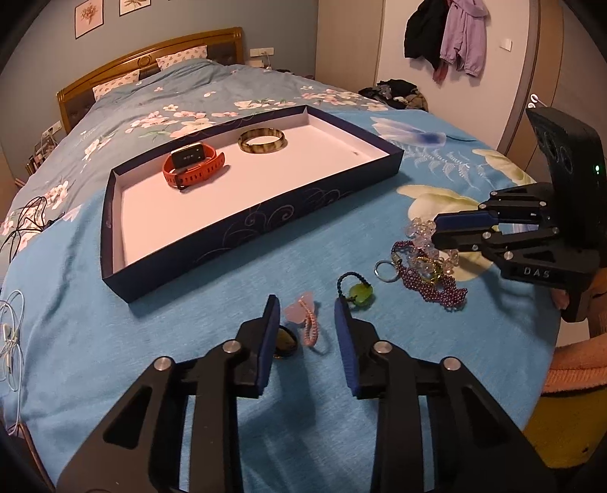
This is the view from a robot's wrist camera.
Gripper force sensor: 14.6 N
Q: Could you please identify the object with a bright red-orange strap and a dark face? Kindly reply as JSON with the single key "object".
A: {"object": "wristwatch or fitness band"}
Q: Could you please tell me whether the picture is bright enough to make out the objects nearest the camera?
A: Yes, the nearby objects are lit well enough to be seen clearly.
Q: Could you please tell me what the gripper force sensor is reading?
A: 14.6 N
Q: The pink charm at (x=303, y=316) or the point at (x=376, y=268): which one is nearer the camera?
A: the pink charm at (x=303, y=316)
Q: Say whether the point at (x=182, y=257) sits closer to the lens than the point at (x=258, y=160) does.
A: yep
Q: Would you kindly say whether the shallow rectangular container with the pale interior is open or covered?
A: It is open, with no lid over it.
